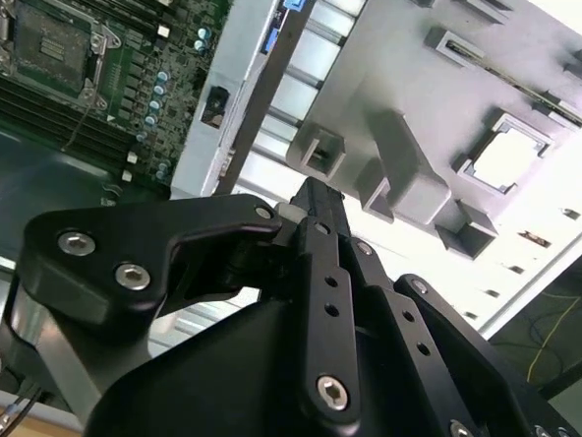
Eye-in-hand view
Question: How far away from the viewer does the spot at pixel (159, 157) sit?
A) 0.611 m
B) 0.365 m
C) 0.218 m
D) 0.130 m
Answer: B)

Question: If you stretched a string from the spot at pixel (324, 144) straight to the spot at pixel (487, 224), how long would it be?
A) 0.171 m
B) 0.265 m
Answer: A)

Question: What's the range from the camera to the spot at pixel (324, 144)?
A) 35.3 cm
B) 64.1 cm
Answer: A)

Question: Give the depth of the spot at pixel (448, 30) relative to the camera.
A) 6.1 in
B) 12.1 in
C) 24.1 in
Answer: B)

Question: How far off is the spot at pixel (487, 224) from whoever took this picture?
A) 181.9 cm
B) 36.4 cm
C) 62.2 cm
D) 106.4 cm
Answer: B)

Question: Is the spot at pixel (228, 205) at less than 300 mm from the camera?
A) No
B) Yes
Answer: B)

